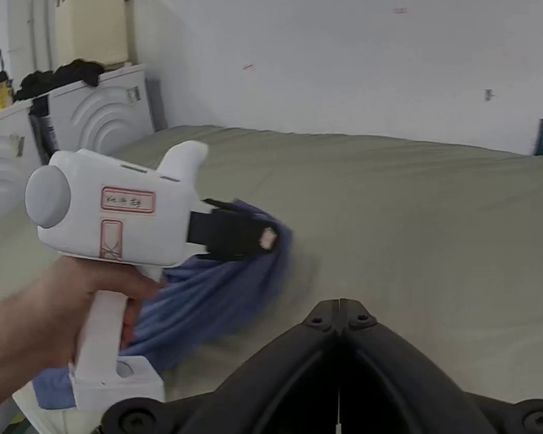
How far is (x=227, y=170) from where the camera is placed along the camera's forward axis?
84.7 centimetres

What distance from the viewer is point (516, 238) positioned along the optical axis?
1.339ft

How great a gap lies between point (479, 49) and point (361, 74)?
44.3 cm

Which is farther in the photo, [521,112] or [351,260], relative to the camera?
[521,112]

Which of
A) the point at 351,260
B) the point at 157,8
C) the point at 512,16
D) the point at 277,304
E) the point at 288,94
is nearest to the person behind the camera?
the point at 277,304

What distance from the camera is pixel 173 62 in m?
1.363

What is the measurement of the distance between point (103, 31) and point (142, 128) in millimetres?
587

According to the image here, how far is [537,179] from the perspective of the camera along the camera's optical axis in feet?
1.805

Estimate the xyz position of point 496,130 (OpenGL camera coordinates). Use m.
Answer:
(0.790, 0.297, -0.794)

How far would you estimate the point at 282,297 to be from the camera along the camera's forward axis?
430 millimetres

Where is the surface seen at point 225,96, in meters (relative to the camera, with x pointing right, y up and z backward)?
(-0.234, 0.556, -1.305)

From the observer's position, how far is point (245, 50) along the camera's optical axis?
3.719 ft

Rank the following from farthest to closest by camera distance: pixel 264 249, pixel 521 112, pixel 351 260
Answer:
pixel 521 112
pixel 351 260
pixel 264 249

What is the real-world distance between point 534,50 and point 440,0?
37.4 cm

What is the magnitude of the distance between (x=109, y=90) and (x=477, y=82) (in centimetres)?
154.8

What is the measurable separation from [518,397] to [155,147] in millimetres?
1264

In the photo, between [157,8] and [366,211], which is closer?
[366,211]

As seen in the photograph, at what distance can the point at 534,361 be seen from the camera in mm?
235

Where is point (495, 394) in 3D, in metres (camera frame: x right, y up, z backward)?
(0.235, -0.218, -0.228)

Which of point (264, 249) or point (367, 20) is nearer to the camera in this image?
point (264, 249)

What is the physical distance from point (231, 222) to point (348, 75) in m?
0.936

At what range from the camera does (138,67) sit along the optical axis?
1.293 meters

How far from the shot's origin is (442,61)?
0.777 metres
